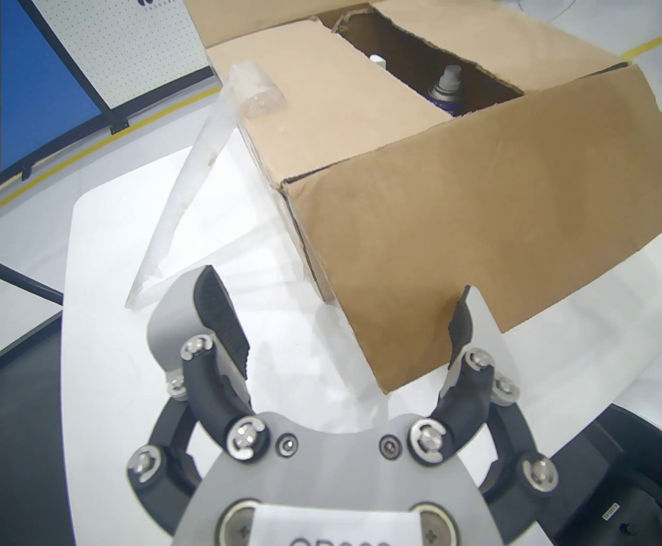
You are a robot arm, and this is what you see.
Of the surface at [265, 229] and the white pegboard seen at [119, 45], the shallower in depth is the surface at [265, 229].
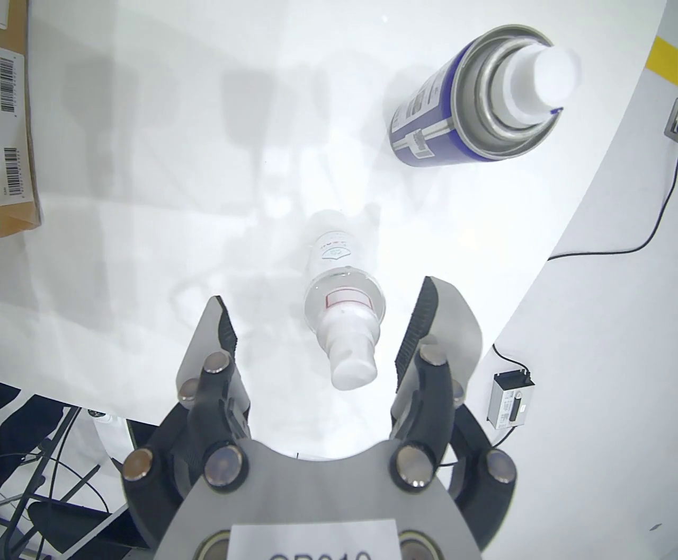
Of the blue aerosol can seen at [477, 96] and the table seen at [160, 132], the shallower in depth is the blue aerosol can.
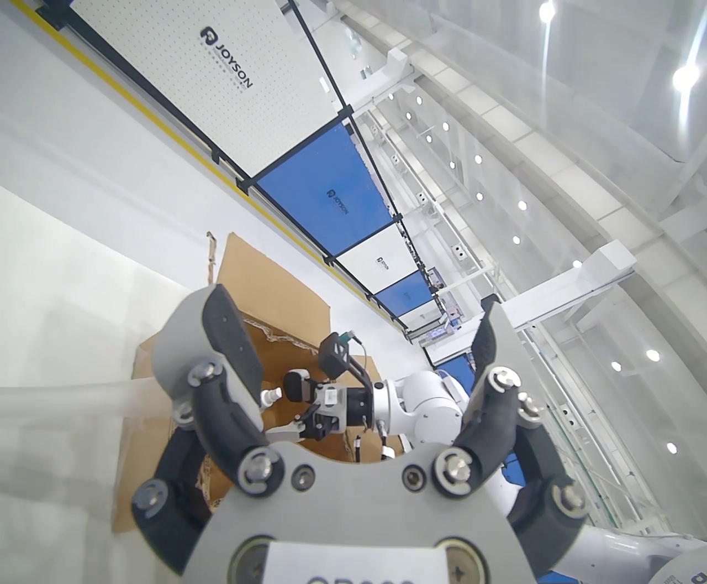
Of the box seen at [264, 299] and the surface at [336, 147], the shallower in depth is the box seen at [264, 299].
